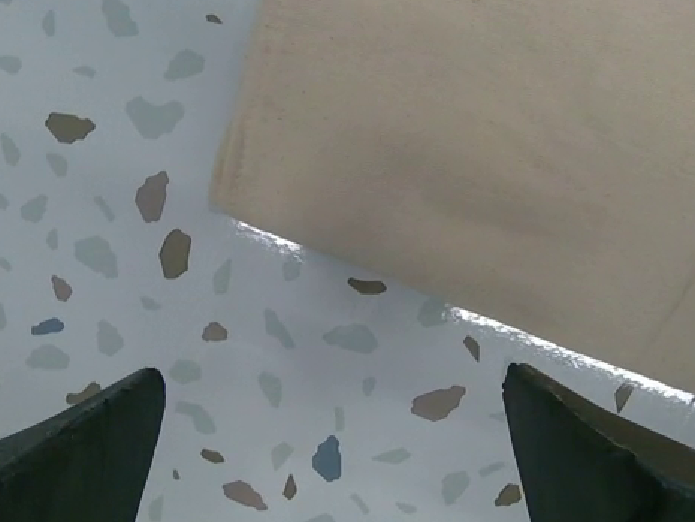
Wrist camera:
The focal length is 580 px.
Please tell me the depth of the surface at column 357, row 379 as seen from the camera. (in millimeters) Just the number. 225
From where this photo was taken, how far away is the surface at column 455, row 240 in millimeters? Just the number. 203
how far away is the surface at column 552, row 346 from the surface at column 574, row 516
(in millimeters) Just the number. 112
Pick the farther one: the surface at column 552, row 346 or the surface at column 574, row 516. surface at column 552, row 346
Tell me how far into the scene the surface at column 381, row 325 sits, measured from the camera. (in millimeters) Just the number. 217
What's the z-distance of the surface at column 341, row 97 from the camera in millimeters? Just the number. 198
Estimate how far from the lens the surface at column 307, row 332 is. (in millimeters) Just the number. 224
